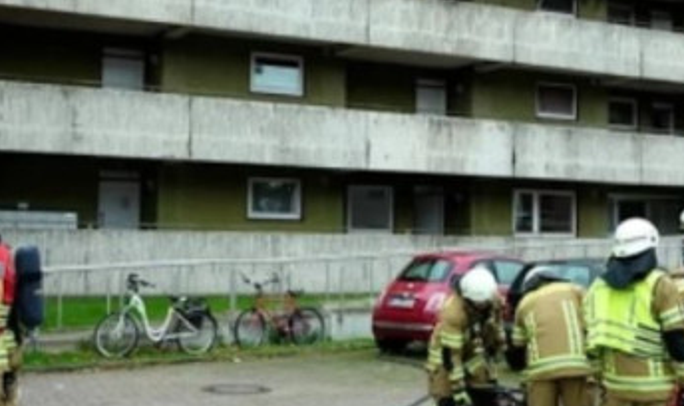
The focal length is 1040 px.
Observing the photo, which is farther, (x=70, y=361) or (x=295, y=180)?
(x=295, y=180)

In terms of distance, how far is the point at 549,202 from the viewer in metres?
29.6

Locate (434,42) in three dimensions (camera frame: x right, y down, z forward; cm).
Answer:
(233, -403, 2615)

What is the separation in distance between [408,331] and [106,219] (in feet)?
36.1

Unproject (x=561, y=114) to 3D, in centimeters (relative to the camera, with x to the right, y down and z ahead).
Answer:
(639, -257, 3003)

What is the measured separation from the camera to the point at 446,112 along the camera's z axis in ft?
94.1

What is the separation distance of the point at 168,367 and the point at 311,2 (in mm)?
12207

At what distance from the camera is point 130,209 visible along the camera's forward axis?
24.7 metres

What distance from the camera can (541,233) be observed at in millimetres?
29014

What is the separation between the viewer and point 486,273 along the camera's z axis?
26.6 ft

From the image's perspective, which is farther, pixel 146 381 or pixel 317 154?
pixel 317 154

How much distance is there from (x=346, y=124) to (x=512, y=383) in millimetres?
12765

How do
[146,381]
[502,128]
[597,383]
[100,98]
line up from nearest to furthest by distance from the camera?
[597,383], [146,381], [100,98], [502,128]

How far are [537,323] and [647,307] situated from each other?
0.93 m

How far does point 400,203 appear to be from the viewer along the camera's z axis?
90.7 ft

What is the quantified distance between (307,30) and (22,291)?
17.9m

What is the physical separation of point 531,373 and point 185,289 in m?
11.6

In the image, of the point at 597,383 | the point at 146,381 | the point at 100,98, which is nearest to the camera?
the point at 597,383

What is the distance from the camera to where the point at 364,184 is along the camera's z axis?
27.1 m

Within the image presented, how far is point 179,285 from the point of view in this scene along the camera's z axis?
60.0ft

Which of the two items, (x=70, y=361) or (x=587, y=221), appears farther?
(x=587, y=221)

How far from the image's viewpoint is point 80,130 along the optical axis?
2227 cm

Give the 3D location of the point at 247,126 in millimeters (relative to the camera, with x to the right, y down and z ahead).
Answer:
(-2147, -1745, 23865)
